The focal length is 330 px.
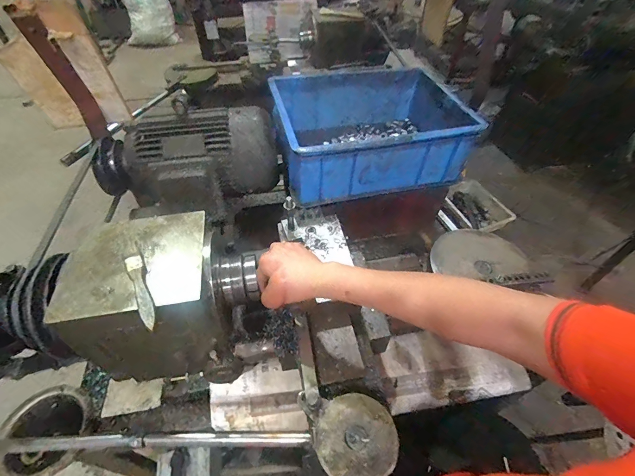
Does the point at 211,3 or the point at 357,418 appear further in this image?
the point at 211,3

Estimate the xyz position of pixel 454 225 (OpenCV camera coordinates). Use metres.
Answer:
(0.369, -0.034, 0.884)

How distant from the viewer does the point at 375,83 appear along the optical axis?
83.0 centimetres

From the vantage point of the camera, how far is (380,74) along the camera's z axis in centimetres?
80.7

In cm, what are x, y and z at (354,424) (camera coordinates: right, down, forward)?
(4.7, 23.7, 41.6)

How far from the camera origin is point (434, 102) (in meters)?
0.820

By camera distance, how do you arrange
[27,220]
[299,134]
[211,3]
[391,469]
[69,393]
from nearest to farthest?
[391,469], [69,393], [299,134], [27,220], [211,3]

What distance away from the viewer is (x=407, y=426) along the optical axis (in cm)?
61.2

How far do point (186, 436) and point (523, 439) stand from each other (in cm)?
56.0

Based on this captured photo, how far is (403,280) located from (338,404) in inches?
7.38

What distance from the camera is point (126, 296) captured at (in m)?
0.389

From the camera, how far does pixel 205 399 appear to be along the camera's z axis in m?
0.608

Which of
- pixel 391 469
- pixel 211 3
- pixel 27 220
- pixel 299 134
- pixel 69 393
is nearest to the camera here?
pixel 391 469

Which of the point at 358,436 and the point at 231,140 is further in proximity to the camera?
the point at 231,140

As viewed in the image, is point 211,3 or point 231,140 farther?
point 211,3

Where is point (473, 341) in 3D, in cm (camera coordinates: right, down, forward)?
(16.9, 11.2, 35.6)

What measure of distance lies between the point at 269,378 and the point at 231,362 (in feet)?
0.390

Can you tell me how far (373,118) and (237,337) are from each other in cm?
68.6

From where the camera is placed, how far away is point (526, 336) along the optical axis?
318 millimetres

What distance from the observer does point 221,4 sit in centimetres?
232.5

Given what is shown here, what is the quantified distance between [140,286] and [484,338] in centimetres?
39.6

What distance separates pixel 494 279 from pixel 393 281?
0.292m

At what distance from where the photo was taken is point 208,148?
68.4cm
